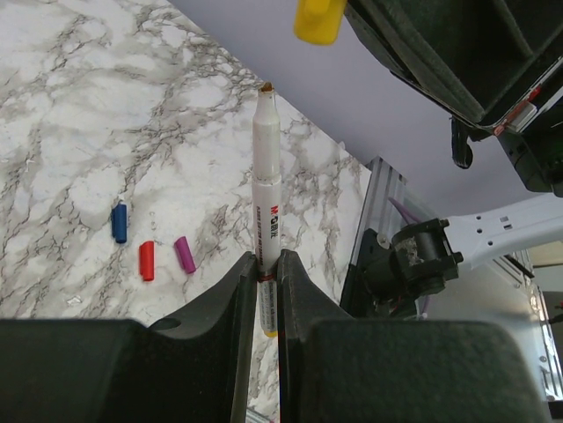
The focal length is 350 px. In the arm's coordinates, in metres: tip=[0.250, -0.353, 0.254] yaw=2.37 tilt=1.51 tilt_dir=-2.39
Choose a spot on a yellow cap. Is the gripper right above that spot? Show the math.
Yellow cap: at (318, 17)
Where the gripper would land: (138, 366)
Offset right in the picture ≈ -0.039 m (measured parallel to the ground, though from here the point appears right of the landing spot)
Offset up in the picture ≈ 0.007 m
Picture right, in the arm's axes = (cos(yaw), sin(yaw)) = (cos(2.37), sin(2.37)) = (-0.717, 0.697)
Picture up, in the arm's axes = (-sin(yaw), cos(yaw)) = (-0.697, -0.717)
Move = offset right × picture right + offset up × picture up = -0.039 × (-0.717, 0.697) + 0.007 × (-0.697, -0.717) = (0.023, -0.032) m
Target = tip + move = (0.250, -0.353) + (0.023, -0.032) = (0.273, -0.385) m
Length of the move = √(0.023² + (-0.032)²) = 0.039 m
Lined up (within 0.02 m)? 0.039 ≥ 0.02, so no
